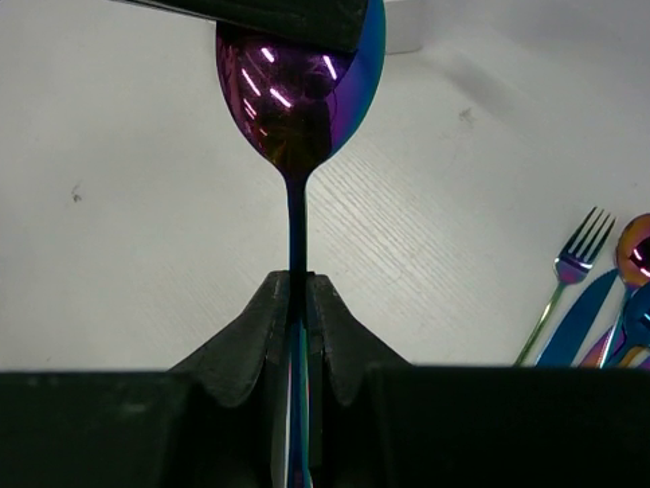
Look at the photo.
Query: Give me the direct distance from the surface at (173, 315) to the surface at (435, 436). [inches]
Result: Straight line: 16.2 in.
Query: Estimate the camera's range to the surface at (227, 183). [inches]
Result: 18.0 in from the camera.
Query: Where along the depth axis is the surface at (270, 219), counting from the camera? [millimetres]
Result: It's 442 mm away.
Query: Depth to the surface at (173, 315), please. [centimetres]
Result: Roughly 42.3 cm from the viewpoint.
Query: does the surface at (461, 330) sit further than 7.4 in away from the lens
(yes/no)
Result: Yes.
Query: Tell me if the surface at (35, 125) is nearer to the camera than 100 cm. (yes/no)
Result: Yes.
